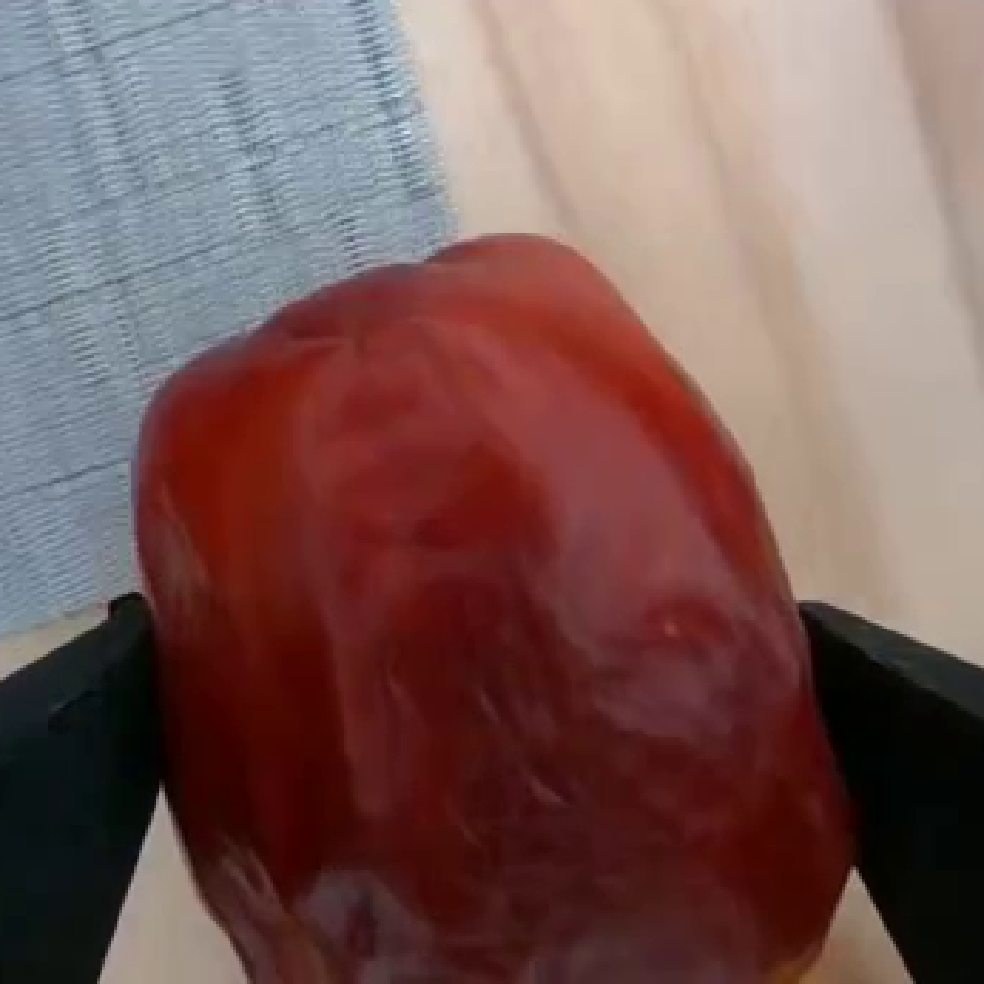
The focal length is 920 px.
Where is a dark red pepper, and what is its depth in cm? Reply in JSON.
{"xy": [470, 615], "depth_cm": 7.9}
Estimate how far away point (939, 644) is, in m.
0.149
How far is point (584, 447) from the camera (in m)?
0.083
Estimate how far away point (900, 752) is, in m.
0.085
